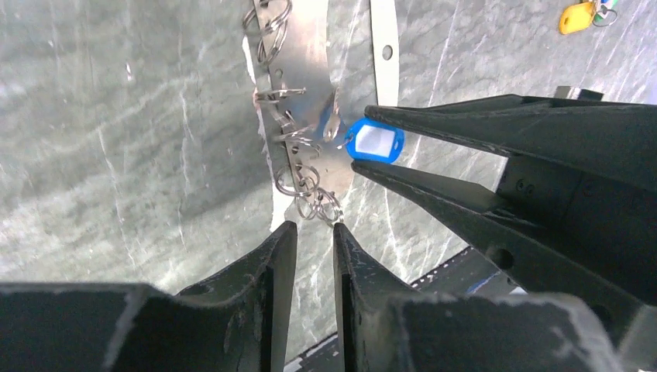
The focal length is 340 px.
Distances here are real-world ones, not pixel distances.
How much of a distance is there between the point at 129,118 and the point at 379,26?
0.133 m

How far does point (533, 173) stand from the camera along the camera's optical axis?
0.485 feet

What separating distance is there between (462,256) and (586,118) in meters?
0.252

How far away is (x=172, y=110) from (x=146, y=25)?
0.033 m

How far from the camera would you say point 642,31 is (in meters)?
0.387

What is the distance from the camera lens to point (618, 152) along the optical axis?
0.093 m

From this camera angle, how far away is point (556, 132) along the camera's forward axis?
107 millimetres

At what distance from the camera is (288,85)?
16.4cm

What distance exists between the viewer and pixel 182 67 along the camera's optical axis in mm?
136

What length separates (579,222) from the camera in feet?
0.400

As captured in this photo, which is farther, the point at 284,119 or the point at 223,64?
the point at 284,119

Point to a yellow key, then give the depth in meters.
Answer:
(576, 16), 0.287 meters

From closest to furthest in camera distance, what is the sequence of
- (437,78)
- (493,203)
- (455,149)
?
1. (493,203)
2. (437,78)
3. (455,149)

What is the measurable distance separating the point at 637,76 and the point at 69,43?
0.592 m

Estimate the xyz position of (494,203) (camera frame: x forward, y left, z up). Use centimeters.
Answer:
(14.5, -7.3, -0.7)

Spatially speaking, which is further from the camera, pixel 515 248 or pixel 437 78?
pixel 437 78

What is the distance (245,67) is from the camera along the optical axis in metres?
0.150

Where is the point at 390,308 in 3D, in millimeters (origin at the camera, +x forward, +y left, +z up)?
(38, -7, -14)
